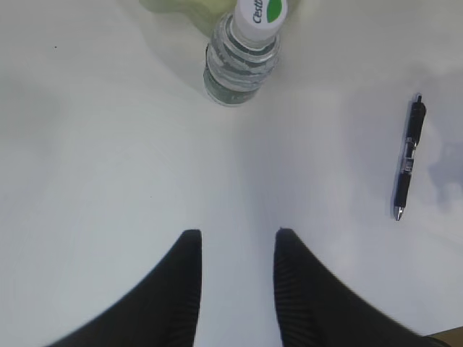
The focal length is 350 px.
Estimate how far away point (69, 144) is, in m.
0.376
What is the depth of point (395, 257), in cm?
41.1
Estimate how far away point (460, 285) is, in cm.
41.8
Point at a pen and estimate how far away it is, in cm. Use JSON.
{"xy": [418, 108], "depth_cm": 41.6}
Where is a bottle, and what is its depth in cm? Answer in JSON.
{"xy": [243, 47], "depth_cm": 25.4}
